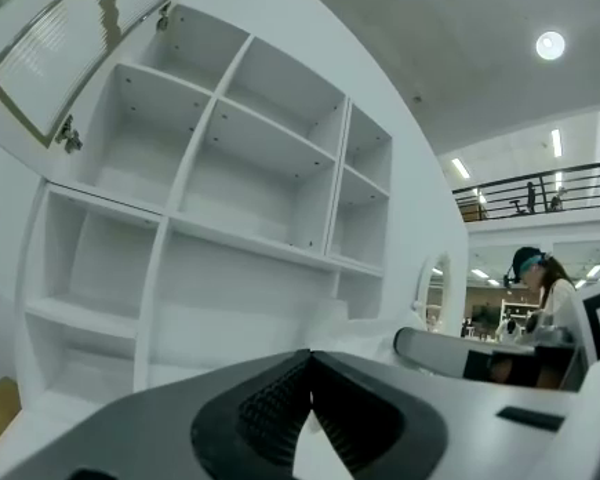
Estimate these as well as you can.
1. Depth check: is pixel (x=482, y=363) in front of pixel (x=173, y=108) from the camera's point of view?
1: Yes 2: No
1: Yes
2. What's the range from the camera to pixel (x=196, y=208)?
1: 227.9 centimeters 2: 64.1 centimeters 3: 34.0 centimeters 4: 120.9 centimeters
2: 64.1 centimeters
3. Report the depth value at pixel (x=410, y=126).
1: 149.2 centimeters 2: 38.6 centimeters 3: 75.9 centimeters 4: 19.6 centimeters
1: 149.2 centimeters
